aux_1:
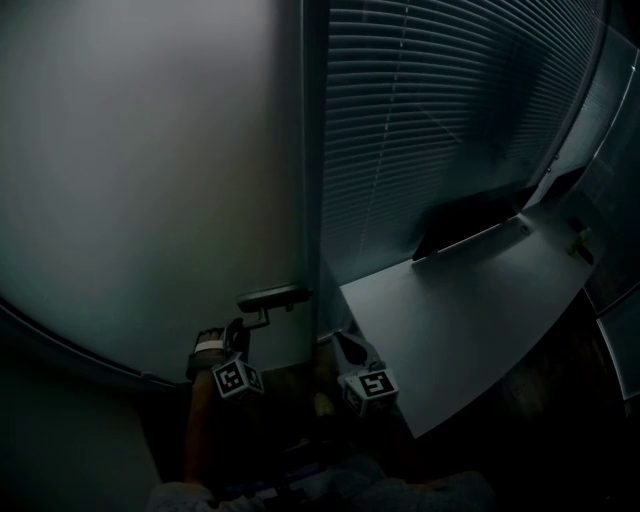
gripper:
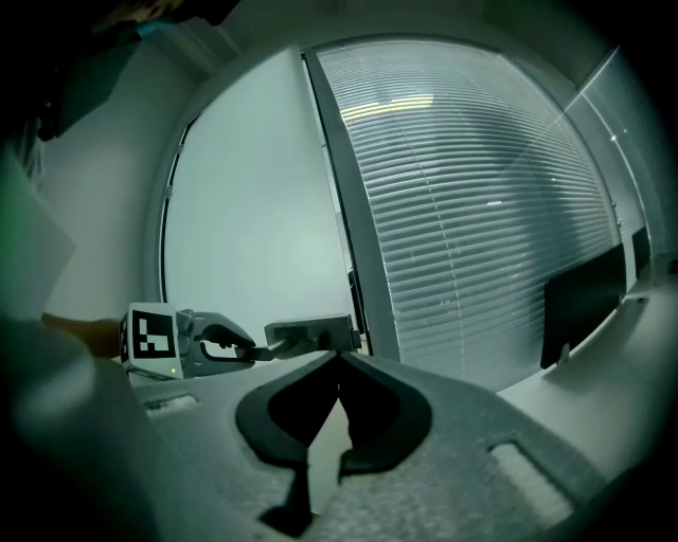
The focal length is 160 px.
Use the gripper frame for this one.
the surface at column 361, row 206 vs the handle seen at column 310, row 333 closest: the handle seen at column 310, row 333
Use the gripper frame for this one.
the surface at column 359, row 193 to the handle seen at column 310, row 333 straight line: 11.6 in
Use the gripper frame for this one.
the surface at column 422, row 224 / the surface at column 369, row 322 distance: 9.3 in
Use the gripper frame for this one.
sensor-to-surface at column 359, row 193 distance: 12.8 in
